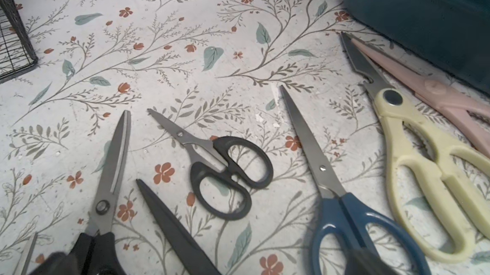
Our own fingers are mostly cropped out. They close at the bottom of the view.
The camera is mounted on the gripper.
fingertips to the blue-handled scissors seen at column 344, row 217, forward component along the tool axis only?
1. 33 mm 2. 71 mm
2
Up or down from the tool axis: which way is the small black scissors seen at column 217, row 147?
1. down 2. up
1
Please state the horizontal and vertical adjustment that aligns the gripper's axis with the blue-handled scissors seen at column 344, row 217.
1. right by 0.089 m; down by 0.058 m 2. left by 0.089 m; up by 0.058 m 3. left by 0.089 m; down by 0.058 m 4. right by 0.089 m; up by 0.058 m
1
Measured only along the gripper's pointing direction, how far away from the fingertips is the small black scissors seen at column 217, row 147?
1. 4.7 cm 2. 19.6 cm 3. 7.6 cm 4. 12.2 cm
4
